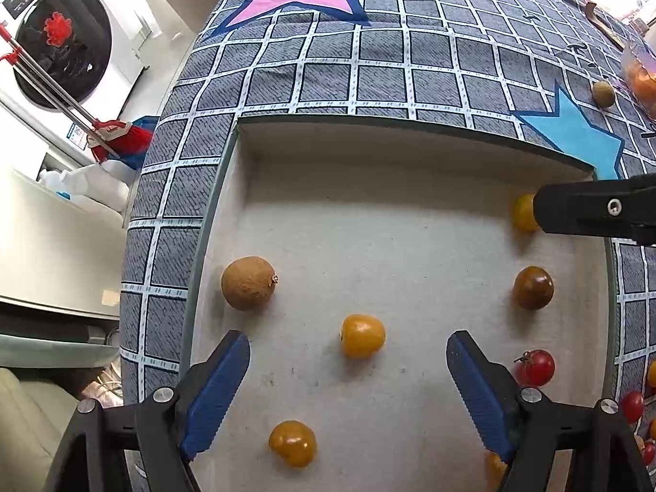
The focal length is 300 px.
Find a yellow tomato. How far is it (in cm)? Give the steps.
Position in the image: (362, 335)
Edges: (340, 336), (386, 336)
Apparent span = 386 - 340 = 46 px
Real span ≈ 2.0 cm
Depth = focal length * real span / apparent span = 300 * 2.0 / 46 = 13.0 cm
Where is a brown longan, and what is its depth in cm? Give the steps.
Position in the image: (248, 283)
Edges: (245, 257), (253, 309)
Apparent span = sqrt((253 - 245)^2 + (309 - 257)^2) = 53 px
Real span ≈ 2.4 cm
Depth = focal length * real span / apparent span = 300 * 2.4 / 53 = 13.6 cm
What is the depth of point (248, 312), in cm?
14.3
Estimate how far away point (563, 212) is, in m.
0.085
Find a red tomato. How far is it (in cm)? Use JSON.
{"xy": [534, 367], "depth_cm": 11.6}
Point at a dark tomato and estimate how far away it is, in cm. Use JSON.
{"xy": [532, 286], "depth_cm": 12.4}
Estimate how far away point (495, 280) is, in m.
0.143
